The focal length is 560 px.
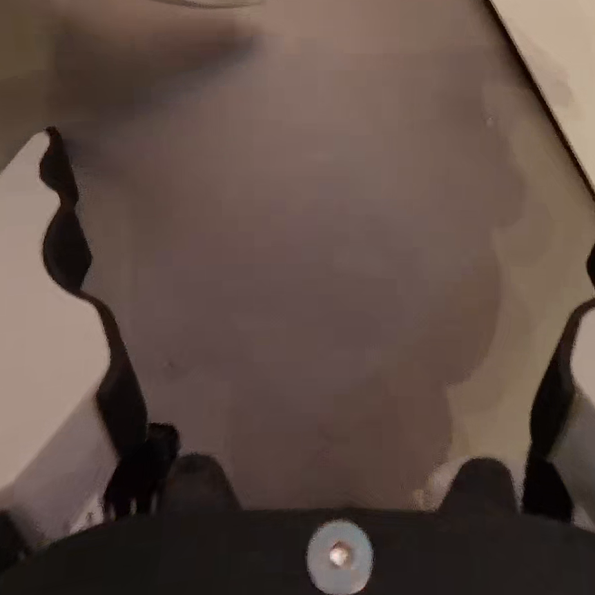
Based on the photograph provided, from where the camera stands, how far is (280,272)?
151 mm

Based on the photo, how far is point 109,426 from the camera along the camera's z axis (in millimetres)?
76

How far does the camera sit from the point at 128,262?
0.485 ft

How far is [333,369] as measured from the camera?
0.155 m
